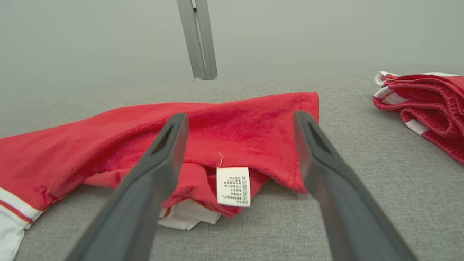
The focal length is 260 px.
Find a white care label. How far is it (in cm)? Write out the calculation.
Location: (234, 186)
Edge pixels: (233, 167), (233, 206)
Apparent span = 206 - 167 = 39 px
Physical span ≈ 2.9 cm
Depth = focal length × physical span / apparent span = 260 × 2.9 / 39 = 19.3 cm
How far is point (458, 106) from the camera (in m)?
0.23
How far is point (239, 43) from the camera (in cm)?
73.6
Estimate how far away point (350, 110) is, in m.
0.33
